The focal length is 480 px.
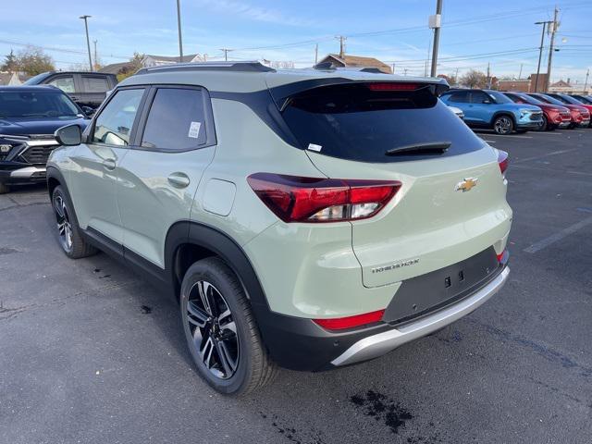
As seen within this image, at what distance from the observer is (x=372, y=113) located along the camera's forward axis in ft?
8.19

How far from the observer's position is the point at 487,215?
275 cm

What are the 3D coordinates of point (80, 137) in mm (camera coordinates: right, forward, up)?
(-1874, 4172, 734)

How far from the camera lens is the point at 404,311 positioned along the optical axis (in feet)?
7.54

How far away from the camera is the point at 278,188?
2131 mm

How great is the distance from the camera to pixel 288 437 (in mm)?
2410

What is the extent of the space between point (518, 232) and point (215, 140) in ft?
14.6

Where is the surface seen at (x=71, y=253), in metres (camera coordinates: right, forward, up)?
(-2.24, 4.80, -0.32)

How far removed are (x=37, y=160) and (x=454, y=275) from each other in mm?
6912

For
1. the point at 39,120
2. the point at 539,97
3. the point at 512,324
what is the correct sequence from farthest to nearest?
the point at 539,97 → the point at 39,120 → the point at 512,324

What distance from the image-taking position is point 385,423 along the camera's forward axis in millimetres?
2516

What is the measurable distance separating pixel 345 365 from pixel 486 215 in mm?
1207

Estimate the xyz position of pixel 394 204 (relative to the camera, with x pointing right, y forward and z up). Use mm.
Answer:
(448, 2186, 78)

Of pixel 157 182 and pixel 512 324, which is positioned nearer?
pixel 157 182

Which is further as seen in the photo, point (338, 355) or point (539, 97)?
point (539, 97)

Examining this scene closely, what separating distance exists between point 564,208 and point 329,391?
19.0ft

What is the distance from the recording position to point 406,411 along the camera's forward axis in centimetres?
261

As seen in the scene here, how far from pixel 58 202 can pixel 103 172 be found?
1.60m

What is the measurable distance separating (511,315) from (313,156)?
2.39 meters

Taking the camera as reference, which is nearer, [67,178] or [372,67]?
[372,67]

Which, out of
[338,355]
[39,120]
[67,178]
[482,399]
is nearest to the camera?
[338,355]

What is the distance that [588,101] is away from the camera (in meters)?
26.0

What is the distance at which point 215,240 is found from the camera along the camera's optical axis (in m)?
2.45
